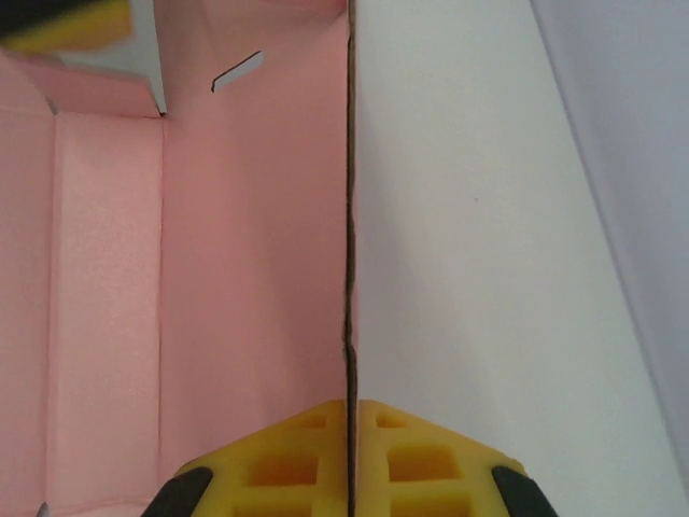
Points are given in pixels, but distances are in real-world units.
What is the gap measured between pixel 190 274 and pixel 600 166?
0.420 metres

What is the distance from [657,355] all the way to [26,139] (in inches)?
21.42

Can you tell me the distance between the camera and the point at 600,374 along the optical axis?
360 millimetres

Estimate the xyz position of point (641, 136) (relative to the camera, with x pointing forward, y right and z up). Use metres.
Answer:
(0.402, 0.285, 0.118)

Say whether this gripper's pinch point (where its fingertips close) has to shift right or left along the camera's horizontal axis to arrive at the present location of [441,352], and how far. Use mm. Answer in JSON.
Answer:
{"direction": "right", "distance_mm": 60}

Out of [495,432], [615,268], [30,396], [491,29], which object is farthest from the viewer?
[615,268]

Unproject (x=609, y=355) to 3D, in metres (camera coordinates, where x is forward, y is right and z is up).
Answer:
(0.373, 0.236, -0.088)

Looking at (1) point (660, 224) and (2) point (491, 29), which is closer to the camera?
(2) point (491, 29)

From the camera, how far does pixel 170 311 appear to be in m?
0.179

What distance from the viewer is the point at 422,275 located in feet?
0.881

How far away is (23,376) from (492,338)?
0.263 metres

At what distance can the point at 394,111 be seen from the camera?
0.278m

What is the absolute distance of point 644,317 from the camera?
1.421 ft

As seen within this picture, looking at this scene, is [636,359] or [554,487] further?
[636,359]

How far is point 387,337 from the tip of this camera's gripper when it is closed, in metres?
0.154

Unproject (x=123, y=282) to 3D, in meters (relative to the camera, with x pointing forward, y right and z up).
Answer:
(0.173, -0.092, -0.010)

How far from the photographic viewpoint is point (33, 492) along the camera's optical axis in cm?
15.0

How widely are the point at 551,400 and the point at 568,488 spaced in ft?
0.216

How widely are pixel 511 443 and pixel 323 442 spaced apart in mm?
265

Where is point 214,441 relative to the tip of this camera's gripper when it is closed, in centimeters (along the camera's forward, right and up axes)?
(7.4, -5.4, -3.8)

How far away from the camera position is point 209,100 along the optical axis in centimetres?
18.1

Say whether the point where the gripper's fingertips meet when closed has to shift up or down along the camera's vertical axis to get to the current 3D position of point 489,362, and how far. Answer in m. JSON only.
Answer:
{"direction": "down", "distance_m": 0.036}

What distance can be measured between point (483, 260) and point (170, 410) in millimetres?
224

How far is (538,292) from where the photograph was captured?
33.2 centimetres

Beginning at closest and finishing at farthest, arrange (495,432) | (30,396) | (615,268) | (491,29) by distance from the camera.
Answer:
(30,396) < (495,432) < (491,29) < (615,268)

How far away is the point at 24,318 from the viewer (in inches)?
6.15
